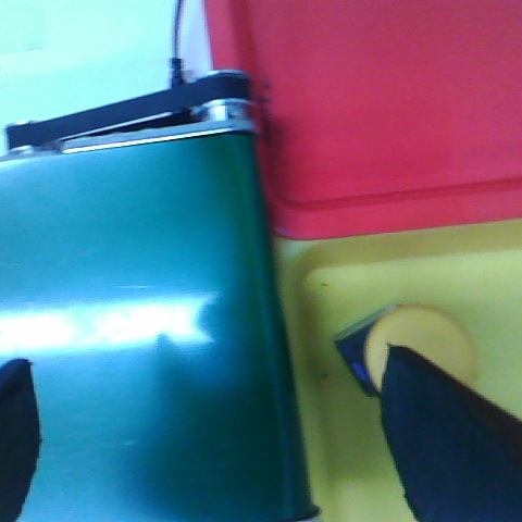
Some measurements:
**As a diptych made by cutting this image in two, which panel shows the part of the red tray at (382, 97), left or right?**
Right.

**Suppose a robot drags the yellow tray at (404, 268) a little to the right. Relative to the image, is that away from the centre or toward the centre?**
Away from the centre.

